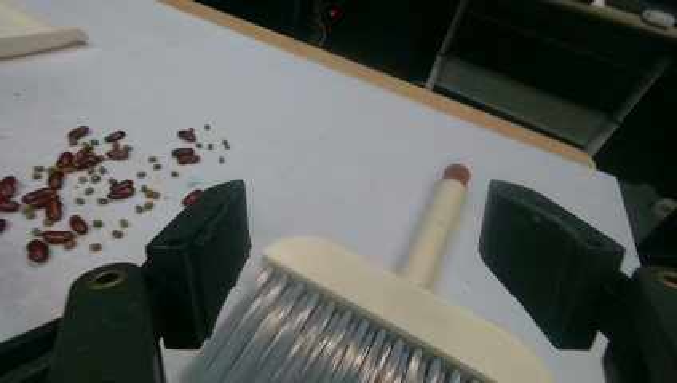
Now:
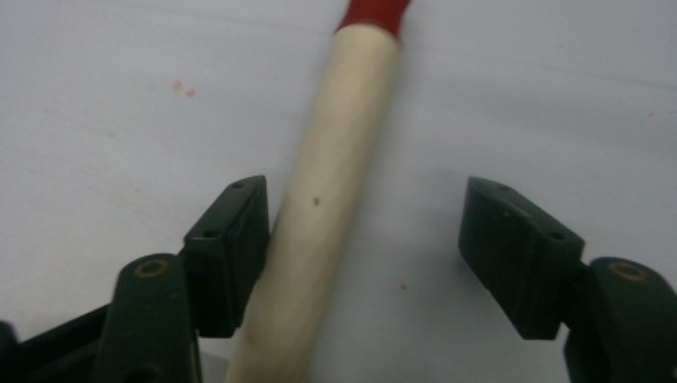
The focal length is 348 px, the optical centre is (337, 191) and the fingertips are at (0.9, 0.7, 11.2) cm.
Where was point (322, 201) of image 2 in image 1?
[442, 224]
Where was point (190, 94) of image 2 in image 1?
[376, 188]
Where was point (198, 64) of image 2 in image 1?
[380, 179]
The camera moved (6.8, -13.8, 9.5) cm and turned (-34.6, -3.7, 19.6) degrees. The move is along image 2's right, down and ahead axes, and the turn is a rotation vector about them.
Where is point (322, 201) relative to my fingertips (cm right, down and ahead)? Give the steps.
Match in image 1: (442, 224)
Lens distortion: small
Without the rotation = (442, 224) rotated by (34.6, 3.7, -19.6) degrees = (453, -55)
Parallax in y = -55 - 201 = -256 px
Pixels from centre = -55 - 191 = -246 px
Depth = (focal length · move down - pixels from centre · move ahead) / parallax = (348 · (-13.8) - (-246) · 9.5) / (-256) = (-4802.4 - (-2337)) / (-256) = -2465.4 / (-256) = 9.6 cm
Right of the camera = (x - centre x) · depth / focal length = (322 - 337) · 9.6 / 348 = -0.4 cm
Down from the camera = (y - centre y) · depth / focal length = (201 - 191) · 9.6 / 348 = 0.3 cm
From the fingertips = (right, down, depth) - fingertips = (-0.4, 0.3, 9.6) - (0.9, 0.7, 11.2) = (-1.3, -0.4, -1.6) cm
Would closing now pinch that exact spot? yes
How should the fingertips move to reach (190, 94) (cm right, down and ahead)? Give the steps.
Match in image 1: (376, 188)
Lens distortion: small
Without the rotation = (376, 188) rotated by (34.6, 3.7, -19.6) degrees = (364, -73)
Parallax in x = 364 - 190 = 174 px
Pixels from centre = 364 - 337 = 27 px
Depth = (focal length · move right - pixels from centre · move ahead) / parallax = (348 · 6.8 - 27 · 9.5) / 174 = (2366.4 - 256.5) / 174 = 2109.9 / 174 = 12.1 cm
Right of the camera = (x - centre x) · depth / focal length = (190 - 337) · 12.1 / 348 = -5.1 cm
Down from the camera = (y - centre y) · depth / focal length = (94 - 191) · 12.1 / 348 = -3.4 cm
From the fingertips = (right, down, depth) - fingertips = (-5.1, -3.4, 12.1) - (0.9, 0.7, 11.2) = (-6.0, -4.1, 0.9) cm
Would closing now pinch that exact spot? no
